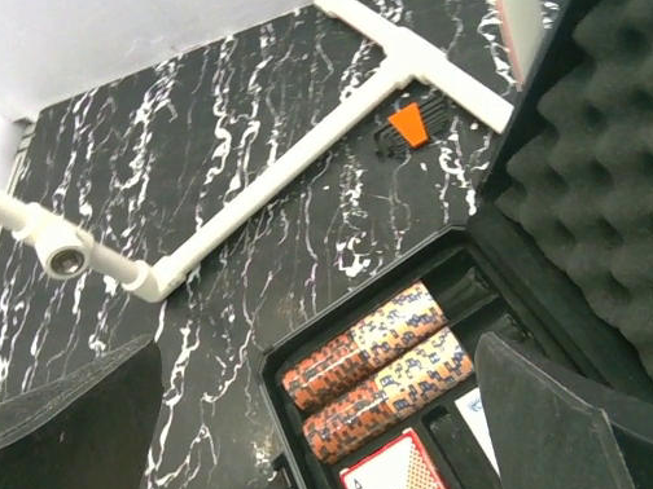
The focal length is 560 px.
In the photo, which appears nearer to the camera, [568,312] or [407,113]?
[568,312]

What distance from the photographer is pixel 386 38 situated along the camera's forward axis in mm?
600

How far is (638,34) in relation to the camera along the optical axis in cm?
30.4

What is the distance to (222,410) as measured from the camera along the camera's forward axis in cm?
51.4

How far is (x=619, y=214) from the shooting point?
0.328 meters

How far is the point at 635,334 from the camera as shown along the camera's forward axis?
328 millimetres

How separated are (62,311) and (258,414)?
0.328m

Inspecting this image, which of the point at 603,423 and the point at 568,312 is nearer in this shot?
the point at 603,423

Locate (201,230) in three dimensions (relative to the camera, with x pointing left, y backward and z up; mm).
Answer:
(132, -593, 14)

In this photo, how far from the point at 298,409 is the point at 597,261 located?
24.2 centimetres

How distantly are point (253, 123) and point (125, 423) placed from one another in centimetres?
58.7

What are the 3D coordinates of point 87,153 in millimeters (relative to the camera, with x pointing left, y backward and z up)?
(342, -808, 130)

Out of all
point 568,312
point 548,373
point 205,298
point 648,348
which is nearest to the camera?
point 548,373

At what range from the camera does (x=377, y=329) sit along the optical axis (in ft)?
1.404

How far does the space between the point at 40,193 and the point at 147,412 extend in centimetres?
78.8

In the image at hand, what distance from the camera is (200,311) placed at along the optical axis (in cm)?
58.1

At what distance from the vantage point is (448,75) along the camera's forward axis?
536mm

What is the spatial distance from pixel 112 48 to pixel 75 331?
0.419m

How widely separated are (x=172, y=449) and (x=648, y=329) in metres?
0.412

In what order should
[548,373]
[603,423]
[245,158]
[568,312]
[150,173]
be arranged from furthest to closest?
1. [150,173]
2. [245,158]
3. [568,312]
4. [548,373]
5. [603,423]

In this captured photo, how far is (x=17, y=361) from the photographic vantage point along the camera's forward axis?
0.677 metres

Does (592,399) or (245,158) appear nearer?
(592,399)

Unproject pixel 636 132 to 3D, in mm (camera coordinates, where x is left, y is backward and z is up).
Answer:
(-173, -314, 62)
